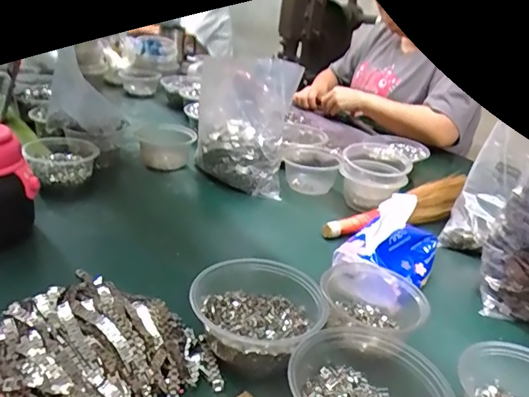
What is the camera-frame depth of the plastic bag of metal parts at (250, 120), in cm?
84.1
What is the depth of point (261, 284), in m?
0.467
